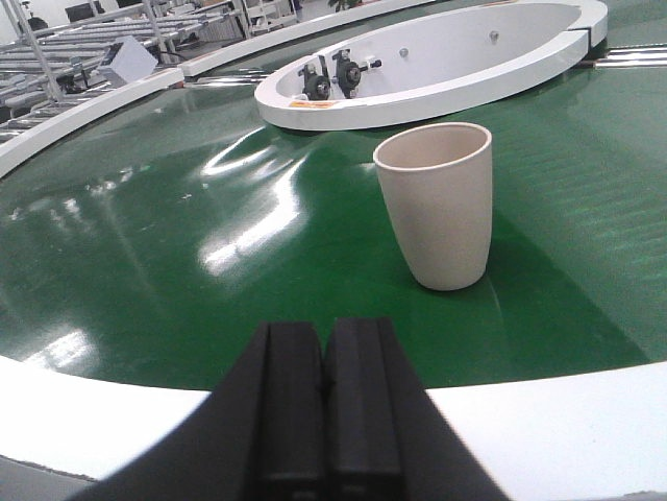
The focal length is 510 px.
camera to the point at (x=650, y=431) distance pls
210 millimeters
Could you work out the distance between the point at (x=120, y=324) and the point at (x=650, y=431)?
378 millimeters
Camera distance of the point at (x=244, y=189)?
633 millimeters
Which is further off, the point at (x=120, y=324) or the point at (x=412, y=86)?
the point at (x=412, y=86)
Need to know the nearer one: the point at (x=276, y=112) or the point at (x=35, y=338).
the point at (x=35, y=338)
Looking at this photo, what's the depth of the point at (x=402, y=100)?
671 millimeters
